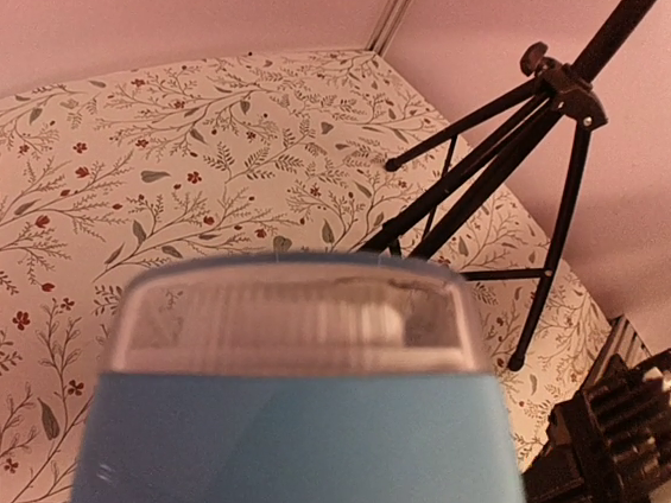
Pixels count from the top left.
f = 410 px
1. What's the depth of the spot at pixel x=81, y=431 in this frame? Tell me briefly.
9.7 inches or so.
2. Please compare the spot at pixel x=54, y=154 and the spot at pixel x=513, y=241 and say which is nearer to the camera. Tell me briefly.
The spot at pixel x=54, y=154 is closer to the camera.
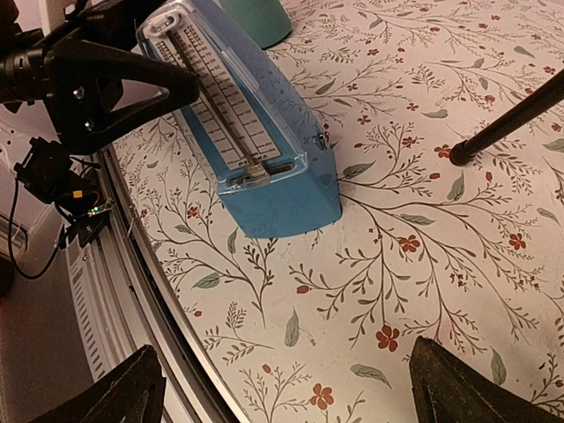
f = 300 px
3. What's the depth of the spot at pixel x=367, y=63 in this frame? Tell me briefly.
13.7 inches or so.
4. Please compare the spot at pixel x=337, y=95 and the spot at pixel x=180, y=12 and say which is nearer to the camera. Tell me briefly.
The spot at pixel x=180, y=12 is closer to the camera.
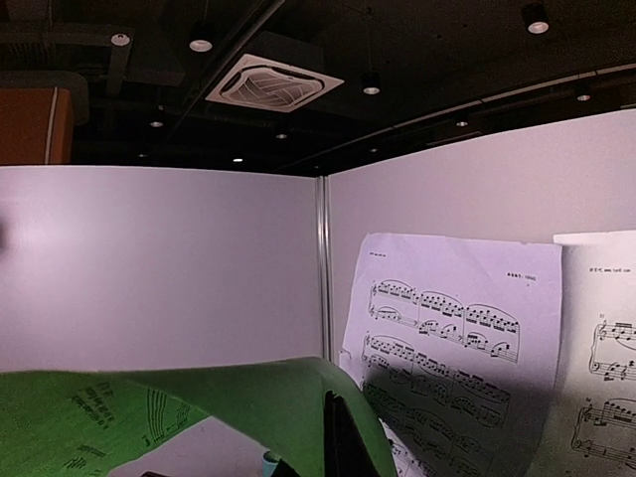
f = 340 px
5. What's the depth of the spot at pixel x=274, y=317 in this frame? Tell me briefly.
38.5 inches or so.
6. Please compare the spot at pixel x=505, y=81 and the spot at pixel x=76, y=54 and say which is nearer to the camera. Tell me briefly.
The spot at pixel x=76, y=54 is closer to the camera.
